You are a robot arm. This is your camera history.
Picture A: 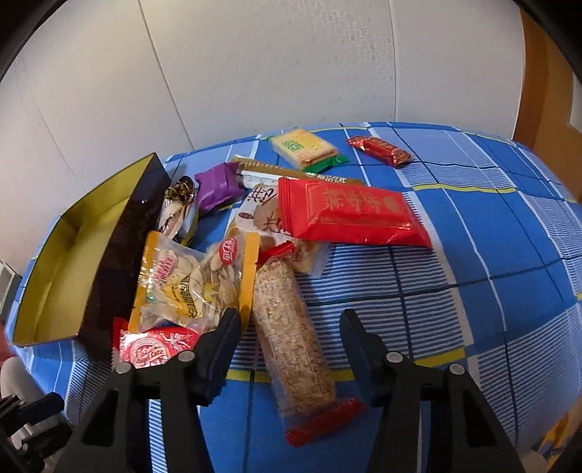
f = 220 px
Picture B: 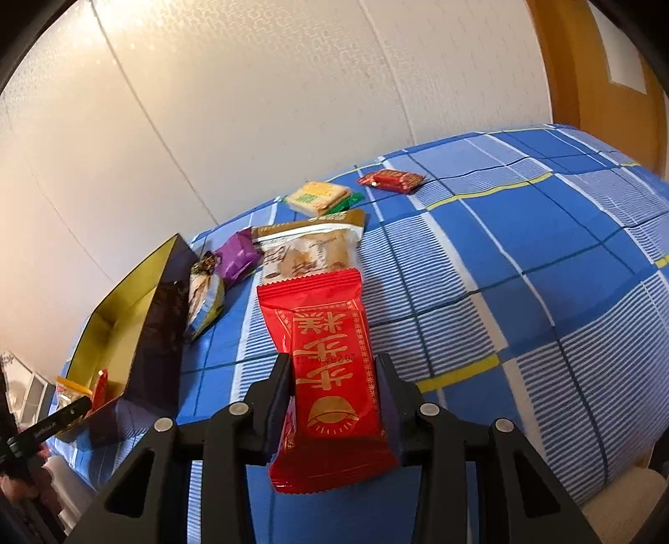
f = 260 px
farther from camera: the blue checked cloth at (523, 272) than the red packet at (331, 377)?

yes

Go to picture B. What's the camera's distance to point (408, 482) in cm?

9 centimeters

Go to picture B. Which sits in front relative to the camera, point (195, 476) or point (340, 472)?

point (340, 472)

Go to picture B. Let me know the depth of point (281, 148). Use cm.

36 centimeters

